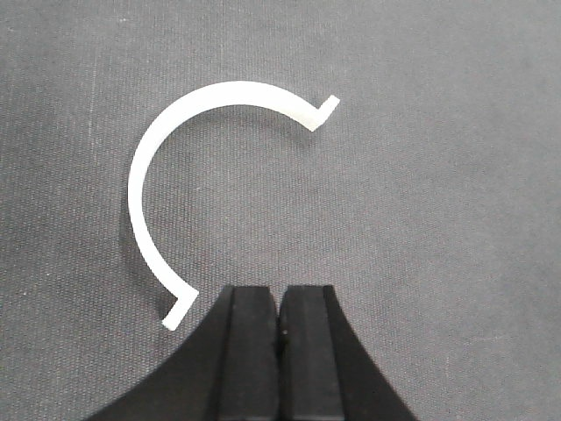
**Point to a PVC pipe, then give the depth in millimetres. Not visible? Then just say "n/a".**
(137, 184), 281 millimeters

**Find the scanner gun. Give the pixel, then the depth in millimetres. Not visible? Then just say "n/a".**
n/a

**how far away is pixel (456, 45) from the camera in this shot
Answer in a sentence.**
It's roughly 393 millimeters from the lens.

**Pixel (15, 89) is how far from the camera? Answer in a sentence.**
It's roughly 290 millimeters from the lens.

